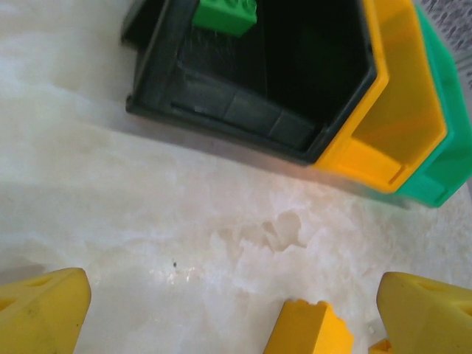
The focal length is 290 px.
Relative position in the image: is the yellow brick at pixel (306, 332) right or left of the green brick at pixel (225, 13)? right
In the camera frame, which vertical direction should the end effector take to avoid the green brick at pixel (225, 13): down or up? down
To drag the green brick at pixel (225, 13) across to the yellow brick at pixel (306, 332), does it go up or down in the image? down
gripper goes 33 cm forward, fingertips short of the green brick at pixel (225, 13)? no
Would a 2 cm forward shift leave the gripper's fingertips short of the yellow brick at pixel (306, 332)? yes
